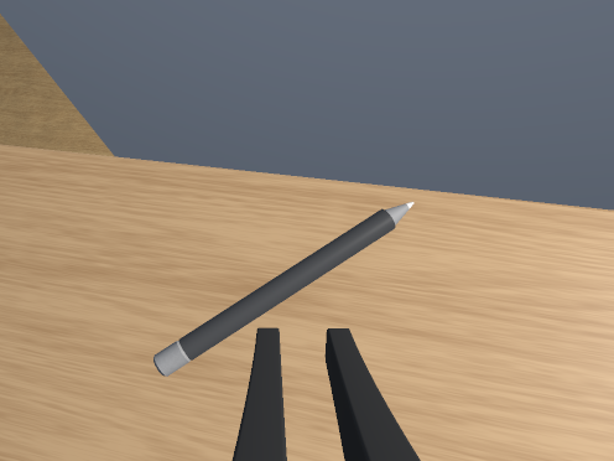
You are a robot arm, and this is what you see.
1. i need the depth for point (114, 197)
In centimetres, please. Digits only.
20.5
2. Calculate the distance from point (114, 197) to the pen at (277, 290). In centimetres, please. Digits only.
9.7
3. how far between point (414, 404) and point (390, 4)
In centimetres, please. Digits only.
43.6
